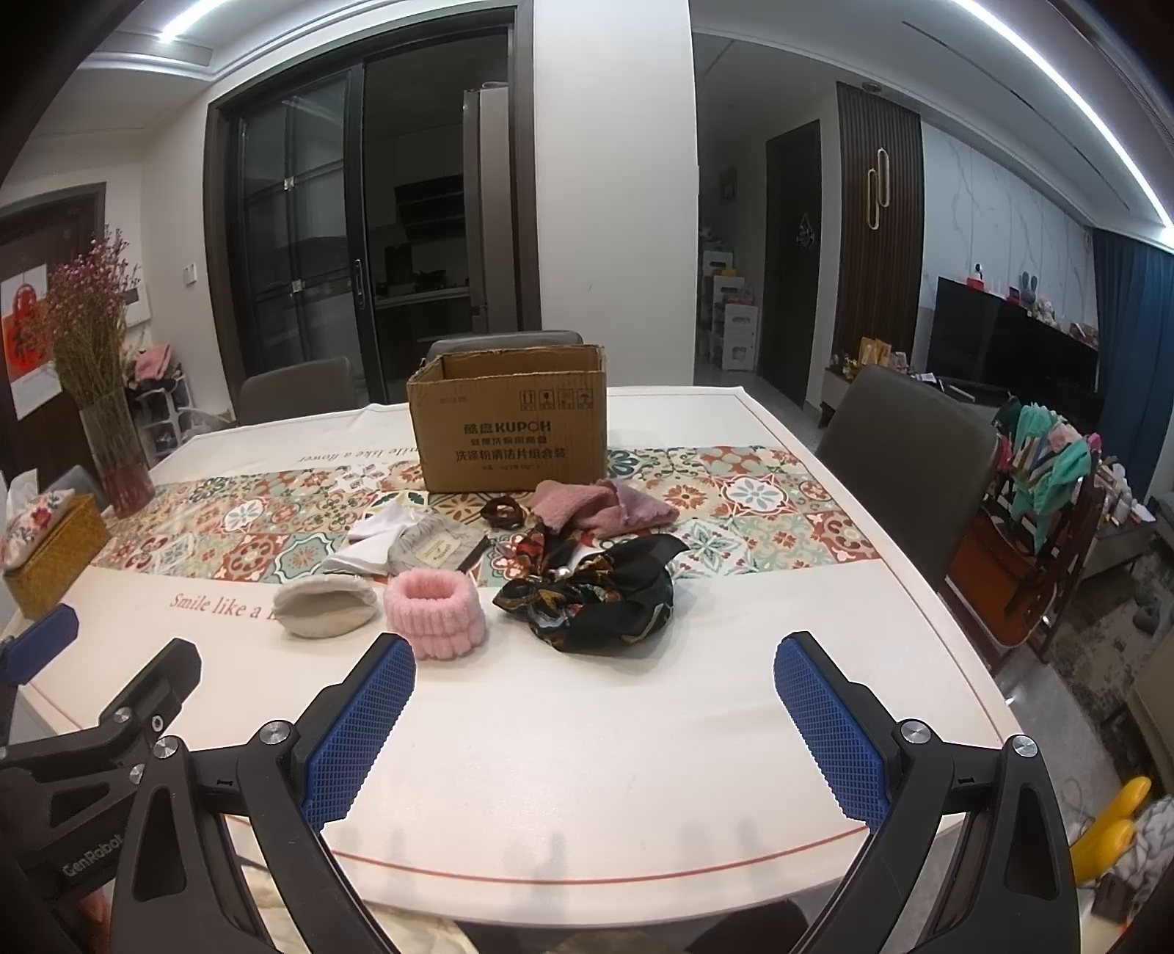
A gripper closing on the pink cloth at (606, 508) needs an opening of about 62 millimetres.
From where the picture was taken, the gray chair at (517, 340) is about 966 millimetres away.
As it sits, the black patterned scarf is 55 millimetres tall.
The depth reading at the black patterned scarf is 369 millimetres.
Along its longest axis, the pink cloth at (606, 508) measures 157 millimetres.
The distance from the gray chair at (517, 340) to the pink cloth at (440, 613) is 790 millimetres.
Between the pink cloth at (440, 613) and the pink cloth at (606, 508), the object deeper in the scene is the pink cloth at (606, 508).
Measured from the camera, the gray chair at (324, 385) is 929 millimetres away.
